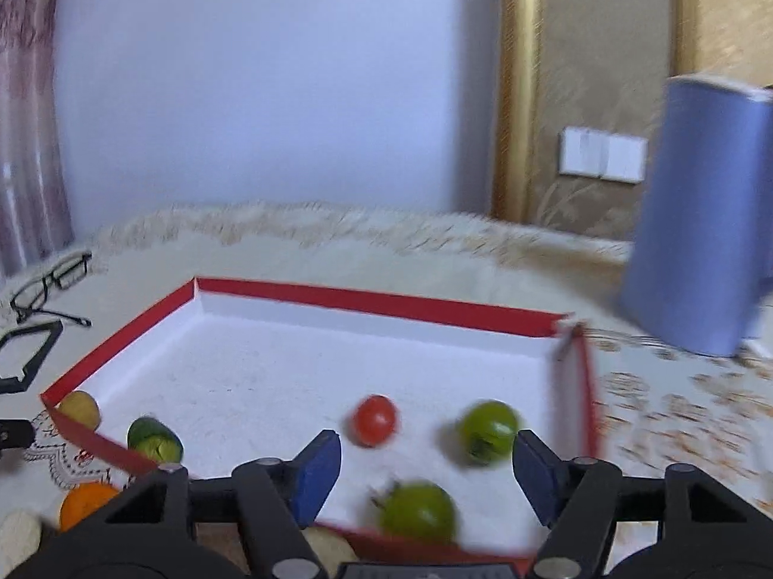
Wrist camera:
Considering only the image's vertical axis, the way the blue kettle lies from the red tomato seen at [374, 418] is up.
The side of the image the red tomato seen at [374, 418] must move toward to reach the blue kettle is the right.
